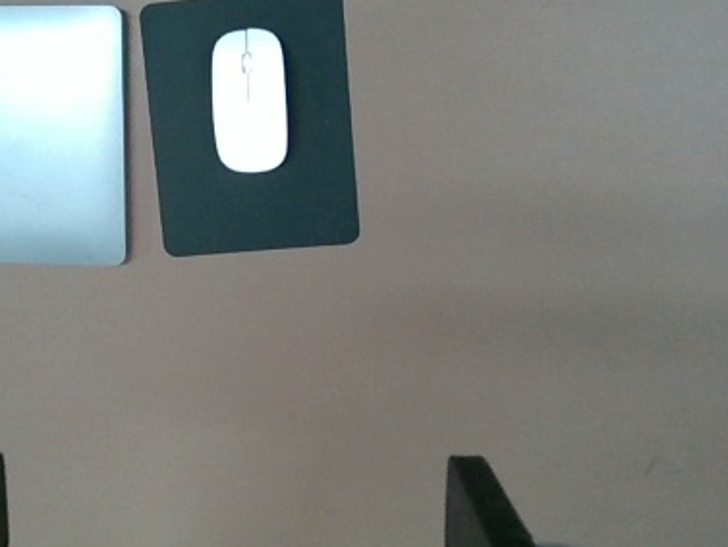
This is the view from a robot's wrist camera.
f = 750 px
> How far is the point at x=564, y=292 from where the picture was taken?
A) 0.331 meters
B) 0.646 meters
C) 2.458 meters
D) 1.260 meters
B) 0.646 meters
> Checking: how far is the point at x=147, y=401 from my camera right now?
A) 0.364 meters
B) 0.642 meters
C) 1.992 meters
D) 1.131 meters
B) 0.642 meters
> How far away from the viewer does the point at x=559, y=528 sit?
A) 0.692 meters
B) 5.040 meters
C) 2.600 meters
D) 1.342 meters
A) 0.692 meters
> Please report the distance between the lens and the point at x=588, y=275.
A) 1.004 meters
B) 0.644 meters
B) 0.644 meters
